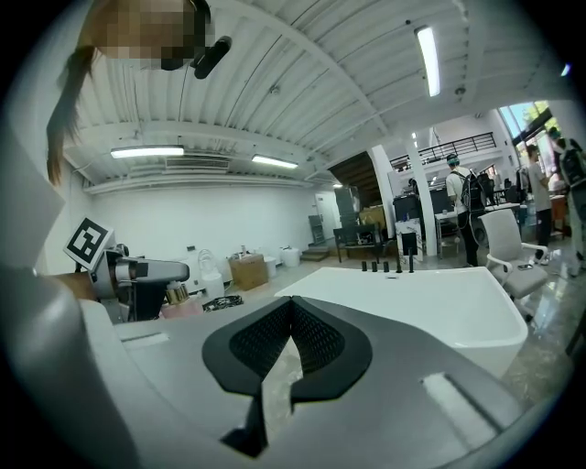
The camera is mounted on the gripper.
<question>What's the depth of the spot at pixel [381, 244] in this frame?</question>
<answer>2.84 metres</answer>
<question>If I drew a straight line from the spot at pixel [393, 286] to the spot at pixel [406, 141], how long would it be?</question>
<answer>3.05 metres</answer>
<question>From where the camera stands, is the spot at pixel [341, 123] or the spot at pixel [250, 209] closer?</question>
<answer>the spot at pixel [341, 123]</answer>
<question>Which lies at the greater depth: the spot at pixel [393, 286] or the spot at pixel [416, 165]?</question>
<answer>the spot at pixel [416, 165]</answer>
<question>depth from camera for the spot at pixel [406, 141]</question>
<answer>2.09 metres</answer>
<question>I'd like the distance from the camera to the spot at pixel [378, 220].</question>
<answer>2.90 metres</answer>
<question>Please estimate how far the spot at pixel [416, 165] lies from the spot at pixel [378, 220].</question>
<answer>1.43 metres</answer>
